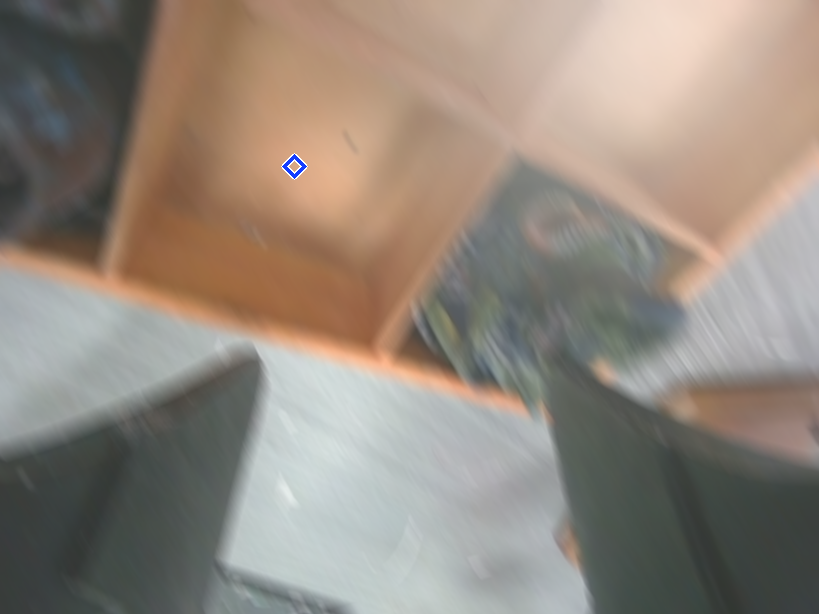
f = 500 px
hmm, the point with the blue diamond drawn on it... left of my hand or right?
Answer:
left
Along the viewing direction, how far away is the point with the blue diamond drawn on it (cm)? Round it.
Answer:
~17cm
